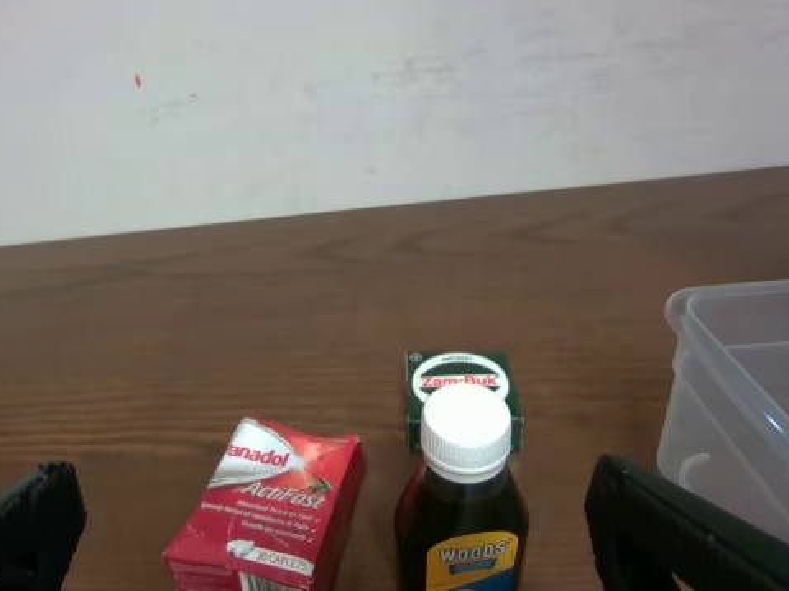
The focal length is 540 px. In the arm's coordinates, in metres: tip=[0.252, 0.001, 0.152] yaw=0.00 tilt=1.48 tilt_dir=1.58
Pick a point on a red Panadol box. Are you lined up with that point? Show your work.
Red Panadol box: at (260, 540)
Where the gripper would land if lowered straight down: below the picture
Error right in the picture ~ -0.039 m
Error up in the picture ~ 0.080 m
Picture right, in the arm's axes = (cos(yaw), sin(yaw)) = (cos(0.00), sin(0.00)) = (1.000, 0.000)
Picture up, in the arm's axes = (-sin(yaw), cos(yaw)) = (0.000, 1.000)
Move = error right * picture right + error up * picture up = -0.039 * (1.000, 0.000) + 0.080 * (0.000, 1.000) = (-0.039, 0.080) m
Goal = tip + move = (0.252, 0.001) + (-0.039, 0.080) = (0.213, 0.081) m
Length of the move = sqrt((-0.039)**2 + 0.080**2) = 0.089 m
Lined up (within 0.02 m)? 0.089 >= 0.02, so no
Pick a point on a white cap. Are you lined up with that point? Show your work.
White cap: at (466, 427)
Where the gripper would land if lowered straight down: below the picture
Error right in the picture ~ 0.043 m
Error up in the picture ~ 0.065 m
Picture right, in the arm's axes = (cos(yaw), sin(yaw)) = (cos(0.00), sin(0.00)) = (1.000, 0.000)
Picture up, in the arm's axes = (-sin(yaw), cos(yaw)) = (0.000, 1.000)
Move = error right * picture right + error up * picture up = 0.043 * (1.000, 0.000) + 0.065 * (0.000, 1.000) = (0.043, 0.065) m
Goal = tip + move = (0.252, 0.001) + (0.043, 0.065) = (0.295, 0.066) m
Length of the move = sqrt(0.043**2 + 0.065**2) = 0.078 m
Lined up (within 0.02 m)? 0.078 >= 0.02, so no
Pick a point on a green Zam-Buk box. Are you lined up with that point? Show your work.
Green Zam-Buk box: at (436, 370)
Where the gripper would land if lowered straight down: below the picture
Error right in the picture ~ 0.057 m
Error up in the picture ~ 0.193 m
Picture right, in the arm's axes = (cos(yaw), sin(yaw)) = (cos(0.00), sin(0.00)) = (1.000, 0.000)
Picture up, in the arm's axes = (-sin(yaw), cos(yaw)) = (0.000, 1.000)
Move = error right * picture right + error up * picture up = 0.057 * (1.000, 0.000) + 0.193 * (0.000, 1.000) = (0.057, 0.193) m
Goal = tip + move = (0.252, 0.001) + (0.057, 0.193) = (0.309, 0.194) m
Length of the move = sqrt(0.057**2 + 0.193**2) = 0.201 m
Lined up (within 0.02 m)? 0.201 >= 0.02, so no
